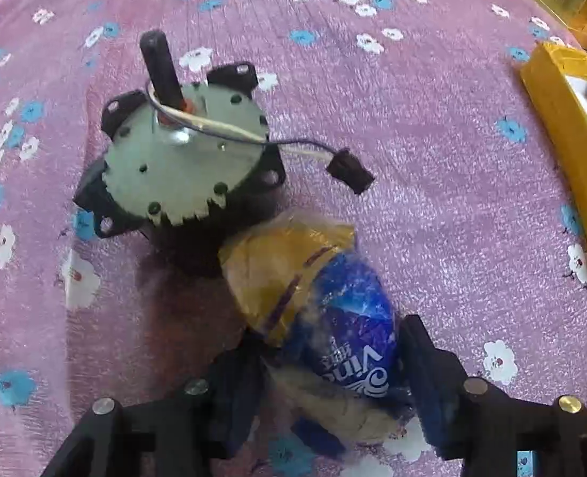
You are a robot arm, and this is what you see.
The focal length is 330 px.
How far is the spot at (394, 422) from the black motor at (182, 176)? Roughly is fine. About 11 cm.
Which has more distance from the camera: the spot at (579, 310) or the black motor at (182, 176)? The spot at (579, 310).
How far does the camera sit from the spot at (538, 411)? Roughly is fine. About 6 cm.
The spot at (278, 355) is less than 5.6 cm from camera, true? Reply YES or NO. NO.
